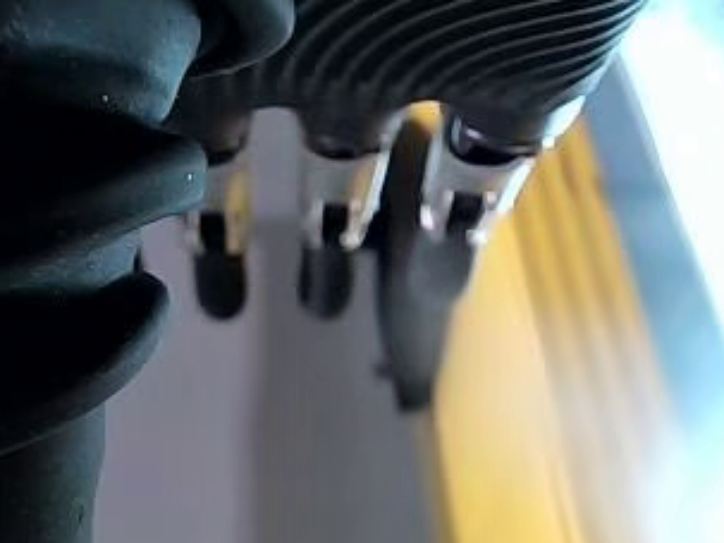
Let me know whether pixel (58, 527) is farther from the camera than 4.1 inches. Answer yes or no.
No.
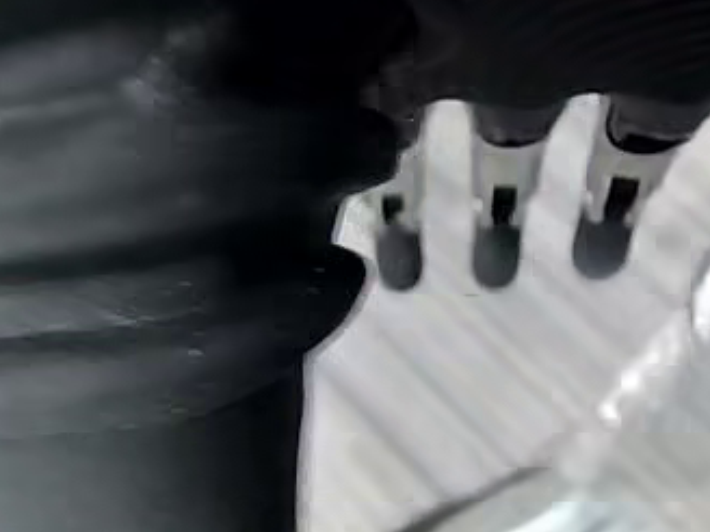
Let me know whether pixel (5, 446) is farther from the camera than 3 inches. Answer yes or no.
No.
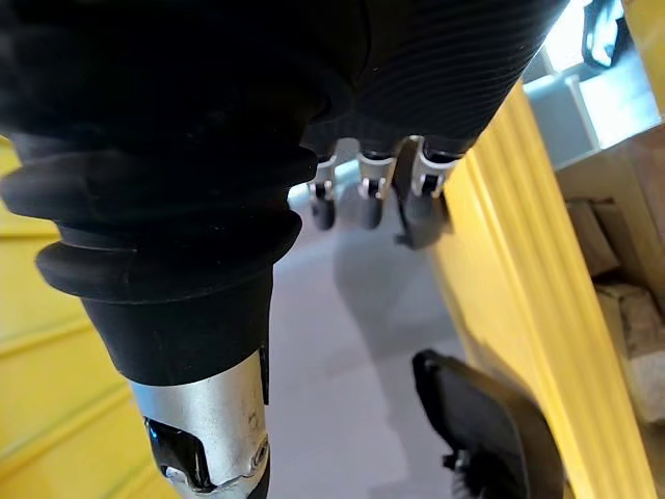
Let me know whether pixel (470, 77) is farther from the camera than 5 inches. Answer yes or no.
No.
